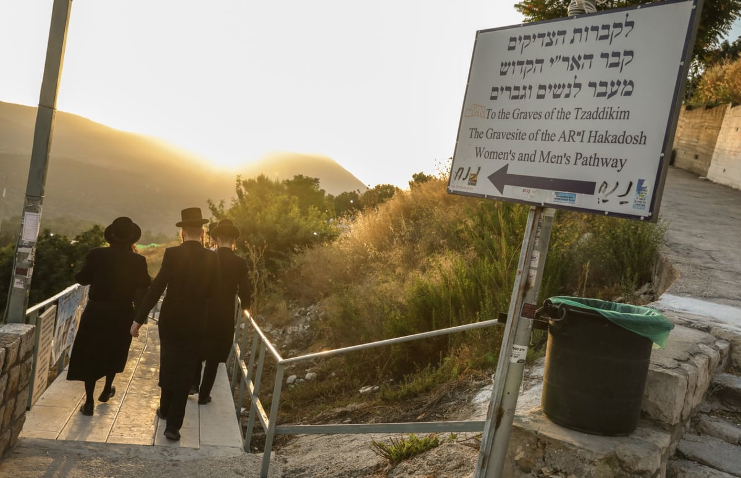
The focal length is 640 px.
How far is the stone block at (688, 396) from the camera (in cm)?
395.5
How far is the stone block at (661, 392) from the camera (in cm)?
375.0
